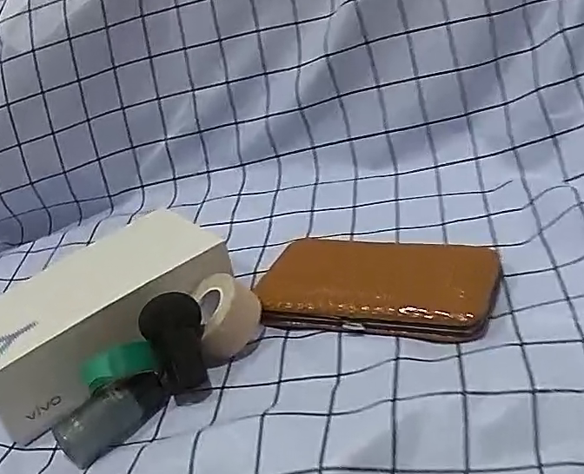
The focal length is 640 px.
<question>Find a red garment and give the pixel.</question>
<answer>not in frame</answer>
<question>From where this photo was taken, how far away is the spot at (257, 411)? Roughly is fine.</question>
<answer>35 centimeters</answer>
<question>Give the pixel coordinates of a white box.</question>
<answer>(95, 313)</answer>
<question>Looking at this photo, what's the depth of the brown leather case at (381, 287)? Roughly is fine.</question>
<answer>39 centimeters</answer>
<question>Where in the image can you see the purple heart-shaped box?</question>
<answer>no purple heart-shaped box visible</answer>
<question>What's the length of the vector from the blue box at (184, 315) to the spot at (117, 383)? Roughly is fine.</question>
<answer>no blue box visible</answer>
<question>Guess how far the spot at (155, 358) is from the lens. Roughly is fine.</question>
<answer>37 centimeters</answer>
